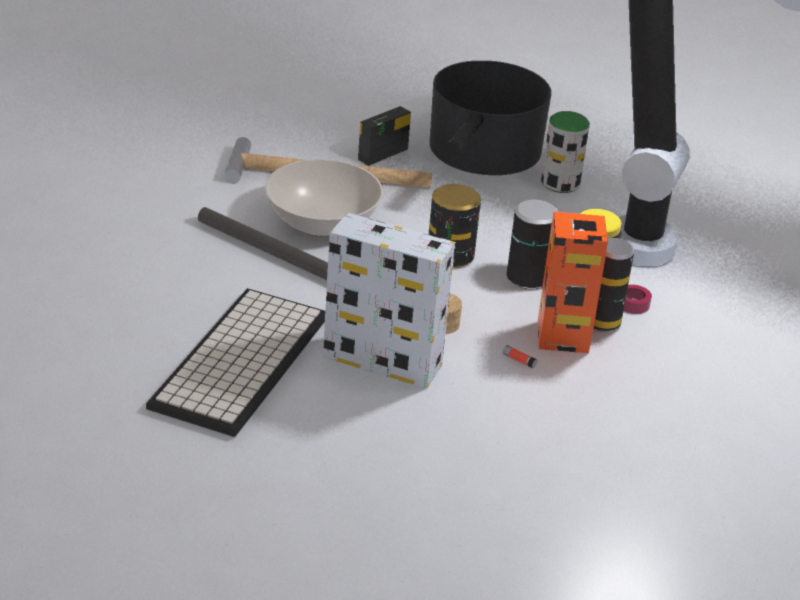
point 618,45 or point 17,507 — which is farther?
point 618,45

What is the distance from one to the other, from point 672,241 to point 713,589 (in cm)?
72.3

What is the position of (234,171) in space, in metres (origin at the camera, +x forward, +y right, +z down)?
(2.603, -0.267, -0.207)

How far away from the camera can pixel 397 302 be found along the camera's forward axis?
7.051 ft

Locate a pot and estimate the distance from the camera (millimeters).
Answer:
(485, 132), 2651 millimeters

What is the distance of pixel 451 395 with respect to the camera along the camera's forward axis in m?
2.199

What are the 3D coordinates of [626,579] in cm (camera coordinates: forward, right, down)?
(192.9, 27.0, 33.4)

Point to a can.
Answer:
[565,151]

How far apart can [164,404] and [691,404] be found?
717mm

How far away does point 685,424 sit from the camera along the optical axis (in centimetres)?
218.3

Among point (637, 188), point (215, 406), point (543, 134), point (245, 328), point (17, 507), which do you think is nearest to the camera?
point (17, 507)

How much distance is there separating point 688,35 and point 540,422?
131.3cm

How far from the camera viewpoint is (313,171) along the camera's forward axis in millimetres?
2584

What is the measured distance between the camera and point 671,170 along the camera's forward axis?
239.9 centimetres

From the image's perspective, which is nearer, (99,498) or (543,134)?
(99,498)

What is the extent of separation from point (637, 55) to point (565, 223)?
300 mm

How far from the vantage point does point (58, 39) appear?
299.9 cm

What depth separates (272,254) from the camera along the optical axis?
8.005 feet

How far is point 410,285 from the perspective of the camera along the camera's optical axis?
212.6 centimetres
